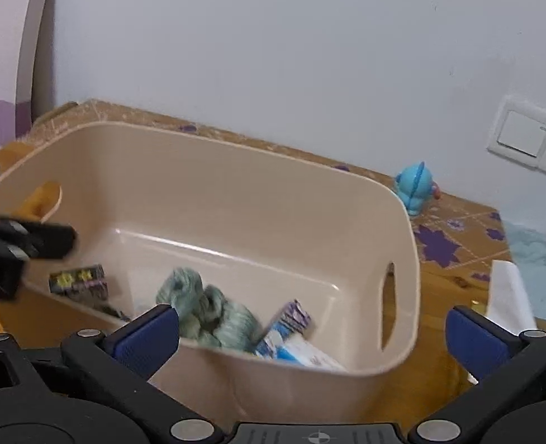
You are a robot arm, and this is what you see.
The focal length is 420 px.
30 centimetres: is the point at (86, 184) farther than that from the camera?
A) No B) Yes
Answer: B
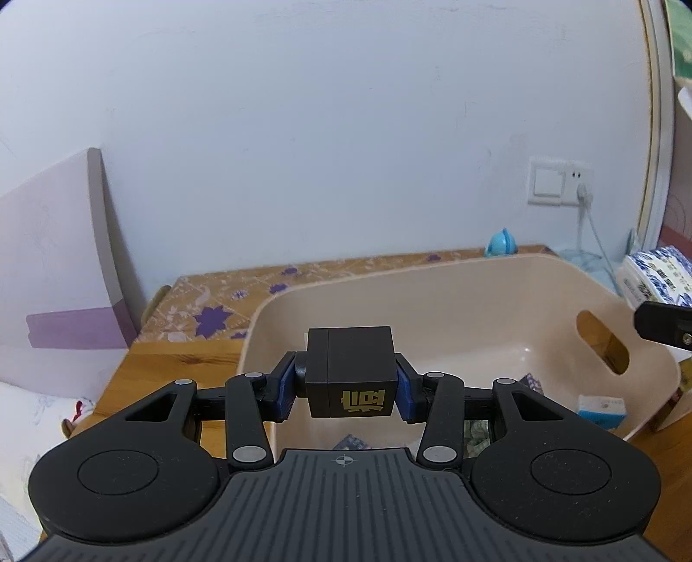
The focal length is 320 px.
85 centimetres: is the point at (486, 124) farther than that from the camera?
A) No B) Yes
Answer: A
